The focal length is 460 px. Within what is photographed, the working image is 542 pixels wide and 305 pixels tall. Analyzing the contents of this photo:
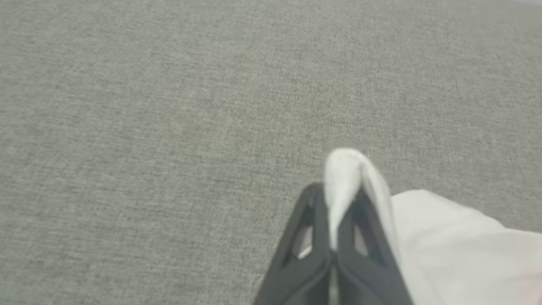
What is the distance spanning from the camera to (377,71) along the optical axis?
0.254 metres

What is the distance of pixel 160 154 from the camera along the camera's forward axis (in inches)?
7.90

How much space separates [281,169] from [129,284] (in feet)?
0.236

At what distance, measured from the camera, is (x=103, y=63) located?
0.809 feet

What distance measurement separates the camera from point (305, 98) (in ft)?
0.761

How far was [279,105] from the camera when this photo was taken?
22.7 centimetres

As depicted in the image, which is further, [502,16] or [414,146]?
[502,16]

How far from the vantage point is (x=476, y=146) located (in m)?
0.210

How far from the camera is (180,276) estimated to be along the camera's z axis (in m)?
0.161

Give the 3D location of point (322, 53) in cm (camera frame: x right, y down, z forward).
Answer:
(3.0, -5.8, 26.5)

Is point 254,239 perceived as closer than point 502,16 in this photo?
Yes

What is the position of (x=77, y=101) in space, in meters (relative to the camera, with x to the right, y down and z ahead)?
(-0.086, -0.023, 0.224)

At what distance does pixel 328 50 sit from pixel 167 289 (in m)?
0.166

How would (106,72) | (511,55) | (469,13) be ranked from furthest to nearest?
(469,13) > (511,55) > (106,72)

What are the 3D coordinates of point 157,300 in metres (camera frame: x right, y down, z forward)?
(-0.036, 0.048, 0.156)

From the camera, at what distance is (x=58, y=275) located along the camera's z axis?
0.162m

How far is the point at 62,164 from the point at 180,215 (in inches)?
2.14

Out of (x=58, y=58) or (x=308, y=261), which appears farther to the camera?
(x=58, y=58)

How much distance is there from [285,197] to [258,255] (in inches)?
1.12

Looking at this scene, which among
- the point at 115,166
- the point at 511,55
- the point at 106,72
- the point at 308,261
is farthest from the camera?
the point at 511,55

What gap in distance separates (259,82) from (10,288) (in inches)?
5.41

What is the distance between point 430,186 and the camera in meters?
0.190

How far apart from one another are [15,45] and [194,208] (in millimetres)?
147
